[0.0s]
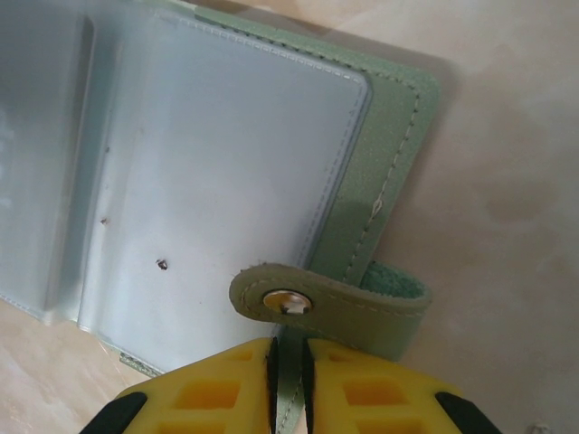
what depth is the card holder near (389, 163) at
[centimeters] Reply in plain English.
The distance from the camera to the card holder near (389, 163) is 7.5 cm.

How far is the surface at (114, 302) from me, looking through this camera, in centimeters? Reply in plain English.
The depth of the surface at (114, 302) is 10.5 cm.

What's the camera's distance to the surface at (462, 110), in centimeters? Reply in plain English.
Along the camera's viewing axis, the surface at (462, 110) is 7.2 cm out.

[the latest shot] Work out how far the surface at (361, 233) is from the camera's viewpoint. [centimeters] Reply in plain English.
As far as I can tell, the surface at (361, 233) is 7.9 cm from the camera.

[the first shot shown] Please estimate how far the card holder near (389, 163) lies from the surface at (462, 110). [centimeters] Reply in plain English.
The actual distance between the card holder near (389, 163) and the surface at (462, 110) is close to 1.8 cm.

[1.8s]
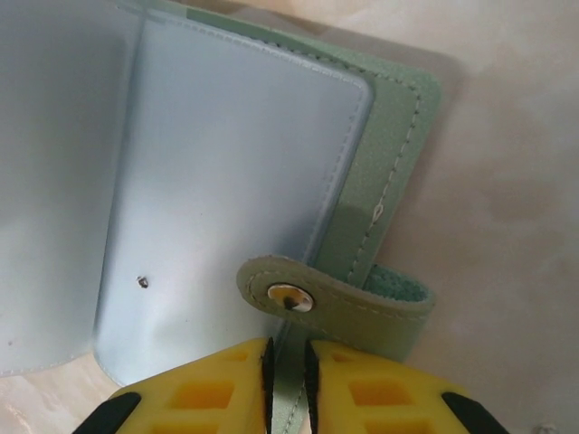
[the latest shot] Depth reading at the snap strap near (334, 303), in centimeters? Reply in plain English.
The snap strap near (334, 303) has a depth from the camera of 7.7 cm.

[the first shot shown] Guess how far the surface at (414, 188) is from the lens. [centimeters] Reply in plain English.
Along the camera's viewing axis, the surface at (414, 188) is 7.8 cm out.

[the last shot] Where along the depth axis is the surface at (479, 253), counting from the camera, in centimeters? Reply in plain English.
The surface at (479, 253) has a depth from the camera of 7.5 cm.

